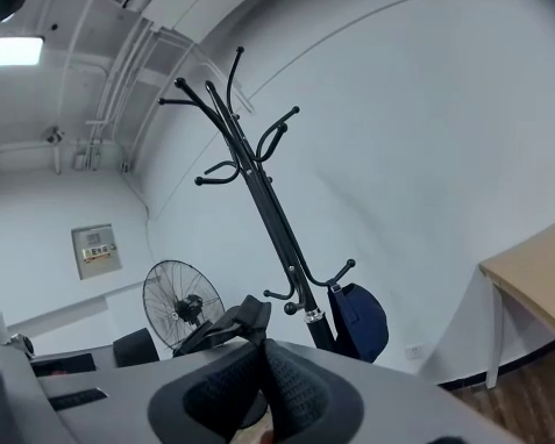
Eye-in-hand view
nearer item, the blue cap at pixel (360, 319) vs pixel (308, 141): blue cap at pixel (360, 319)
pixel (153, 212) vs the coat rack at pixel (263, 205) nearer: coat rack at pixel (263, 205)
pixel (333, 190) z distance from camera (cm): 94.3
